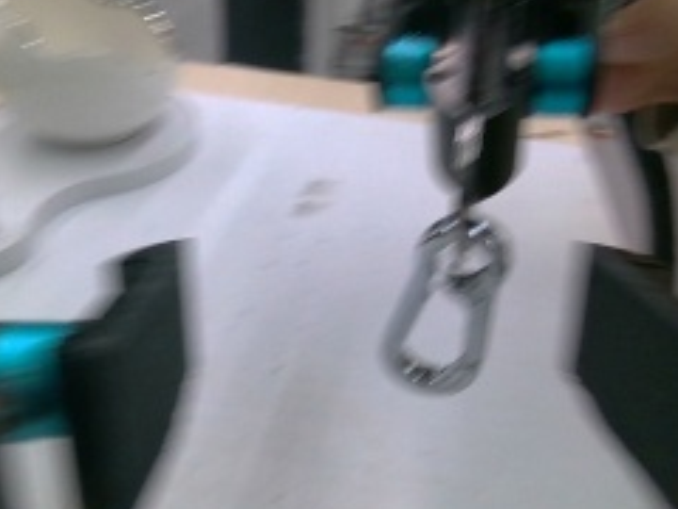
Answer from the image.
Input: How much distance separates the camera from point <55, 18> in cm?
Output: That's 44.7 cm.
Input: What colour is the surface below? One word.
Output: White
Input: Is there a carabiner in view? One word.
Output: Yes
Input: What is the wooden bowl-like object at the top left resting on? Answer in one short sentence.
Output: The rounded object at the top left is whitish and not wooden-looking, and it rests on a white base.
